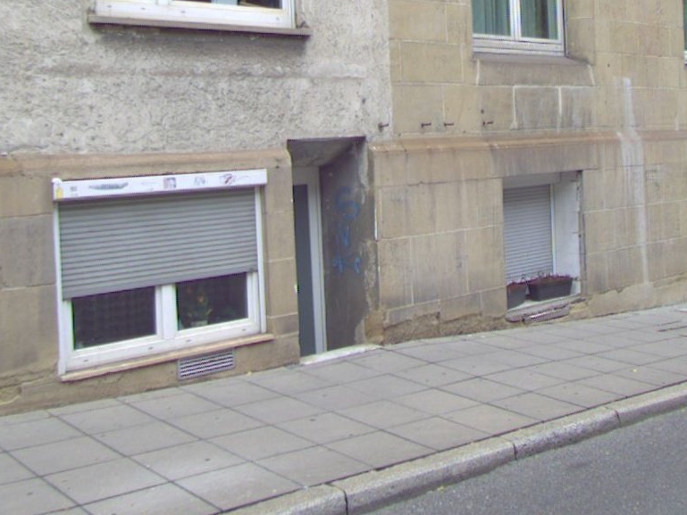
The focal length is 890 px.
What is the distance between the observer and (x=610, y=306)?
10.3m

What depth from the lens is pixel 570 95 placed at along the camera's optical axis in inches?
388

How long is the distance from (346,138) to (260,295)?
1663 millimetres

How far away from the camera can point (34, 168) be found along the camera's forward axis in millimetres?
5922

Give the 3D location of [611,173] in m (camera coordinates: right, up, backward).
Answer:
(3.11, 0.94, -10.25)

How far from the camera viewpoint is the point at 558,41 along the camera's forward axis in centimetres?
1012

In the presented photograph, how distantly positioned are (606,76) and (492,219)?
265cm

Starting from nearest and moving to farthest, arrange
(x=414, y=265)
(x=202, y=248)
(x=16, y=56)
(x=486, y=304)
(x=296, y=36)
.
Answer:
(x=16, y=56) < (x=202, y=248) < (x=296, y=36) < (x=414, y=265) < (x=486, y=304)

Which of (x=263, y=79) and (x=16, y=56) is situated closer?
(x=16, y=56)

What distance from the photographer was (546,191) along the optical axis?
33.4ft

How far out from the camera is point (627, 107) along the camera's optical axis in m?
10.6

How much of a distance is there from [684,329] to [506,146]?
2591 mm

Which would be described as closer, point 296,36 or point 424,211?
point 296,36

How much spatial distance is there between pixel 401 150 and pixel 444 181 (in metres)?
0.63

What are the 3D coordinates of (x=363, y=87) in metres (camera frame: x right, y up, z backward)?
(0.18, 1.47, -7.88)

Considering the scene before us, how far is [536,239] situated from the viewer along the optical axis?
33.1 feet

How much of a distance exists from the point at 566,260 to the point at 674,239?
180 centimetres

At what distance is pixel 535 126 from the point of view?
9.45 metres

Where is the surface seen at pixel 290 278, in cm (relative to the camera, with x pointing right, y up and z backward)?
(-43, -16, -735)

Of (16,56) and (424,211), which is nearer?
(16,56)

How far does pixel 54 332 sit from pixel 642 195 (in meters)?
7.63

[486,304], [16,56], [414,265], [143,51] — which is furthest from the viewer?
[486,304]

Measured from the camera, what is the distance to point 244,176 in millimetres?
6970
